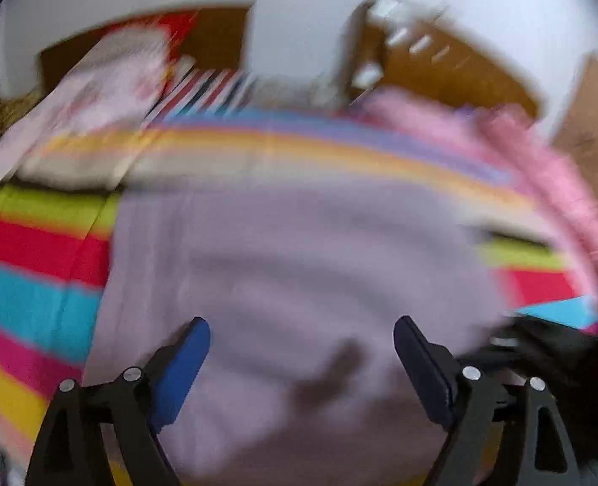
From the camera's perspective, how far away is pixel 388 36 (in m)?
0.977

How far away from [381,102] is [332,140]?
0.851m

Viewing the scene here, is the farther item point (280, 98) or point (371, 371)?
point (280, 98)

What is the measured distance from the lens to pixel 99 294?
0.530ft

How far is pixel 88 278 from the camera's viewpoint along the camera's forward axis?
167mm

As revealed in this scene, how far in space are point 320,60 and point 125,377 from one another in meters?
1.557

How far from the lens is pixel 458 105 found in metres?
1.231

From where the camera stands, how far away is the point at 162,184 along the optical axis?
0.259 metres

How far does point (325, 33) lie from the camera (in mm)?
1066

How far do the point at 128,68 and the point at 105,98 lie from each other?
0.505ft

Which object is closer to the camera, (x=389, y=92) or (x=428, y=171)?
(x=428, y=171)

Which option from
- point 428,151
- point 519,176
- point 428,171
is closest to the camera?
point 428,171

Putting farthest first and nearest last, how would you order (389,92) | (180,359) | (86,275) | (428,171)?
(389,92), (428,171), (86,275), (180,359)

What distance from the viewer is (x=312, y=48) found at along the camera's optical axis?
1.130 m

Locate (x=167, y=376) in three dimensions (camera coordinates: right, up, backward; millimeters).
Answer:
(-41, -41, -67)

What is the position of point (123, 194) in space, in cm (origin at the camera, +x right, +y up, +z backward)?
(-19.5, 5.5, -24.0)

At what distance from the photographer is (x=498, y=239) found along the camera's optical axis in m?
0.303

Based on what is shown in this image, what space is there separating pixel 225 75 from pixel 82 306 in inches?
53.72

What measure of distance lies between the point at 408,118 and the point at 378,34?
59.6cm

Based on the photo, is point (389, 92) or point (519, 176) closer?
point (519, 176)

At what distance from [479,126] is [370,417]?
1559mm

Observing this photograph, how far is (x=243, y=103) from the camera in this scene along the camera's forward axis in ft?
3.175

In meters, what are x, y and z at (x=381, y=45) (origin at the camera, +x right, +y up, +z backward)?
(0.431, 1.049, -1.043)
